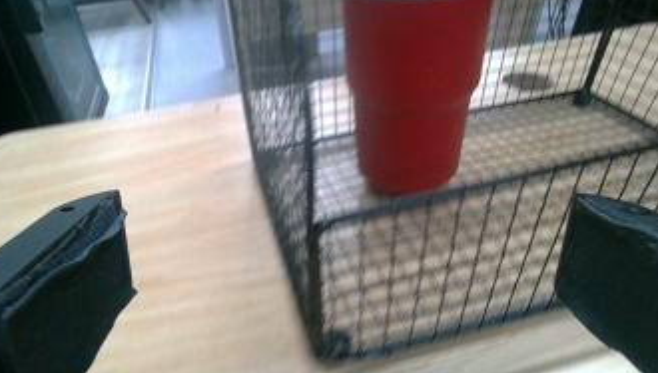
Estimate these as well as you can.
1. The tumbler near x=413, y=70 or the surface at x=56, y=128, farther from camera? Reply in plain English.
Comparing the surface at x=56, y=128 and the tumbler near x=413, y=70, the more distant object is the surface at x=56, y=128.
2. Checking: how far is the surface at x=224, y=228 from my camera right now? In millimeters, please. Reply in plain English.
The camera sees the surface at x=224, y=228 at a depth of 301 millimeters.
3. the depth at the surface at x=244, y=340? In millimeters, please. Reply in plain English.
Measured from the camera, the surface at x=244, y=340 is 228 millimeters away.
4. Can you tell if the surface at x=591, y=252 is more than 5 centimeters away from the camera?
yes
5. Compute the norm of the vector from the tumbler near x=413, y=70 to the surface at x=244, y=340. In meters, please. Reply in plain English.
The vector from the tumbler near x=413, y=70 to the surface at x=244, y=340 has a length of 0.172 meters.
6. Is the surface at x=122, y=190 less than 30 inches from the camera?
yes
